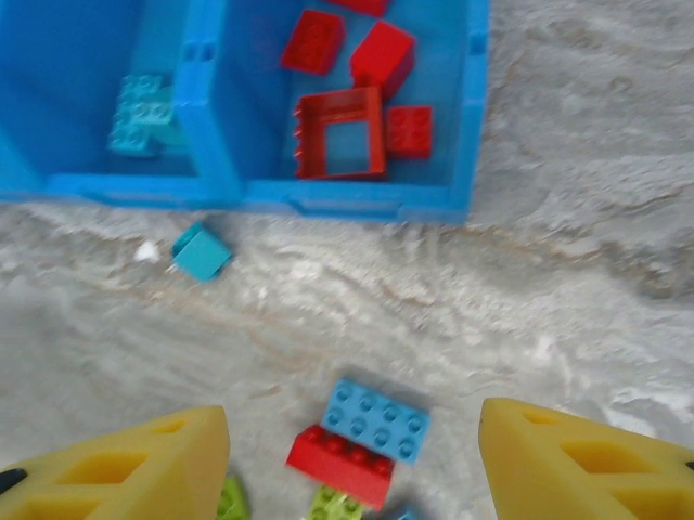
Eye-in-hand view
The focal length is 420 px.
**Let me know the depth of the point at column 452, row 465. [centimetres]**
27.2

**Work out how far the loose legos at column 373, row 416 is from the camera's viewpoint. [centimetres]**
26.7

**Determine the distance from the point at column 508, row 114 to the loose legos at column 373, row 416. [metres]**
0.232

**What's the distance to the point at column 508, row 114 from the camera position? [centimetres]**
30.7

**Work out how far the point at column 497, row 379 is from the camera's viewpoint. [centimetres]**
27.6

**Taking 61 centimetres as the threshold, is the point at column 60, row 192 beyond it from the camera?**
no

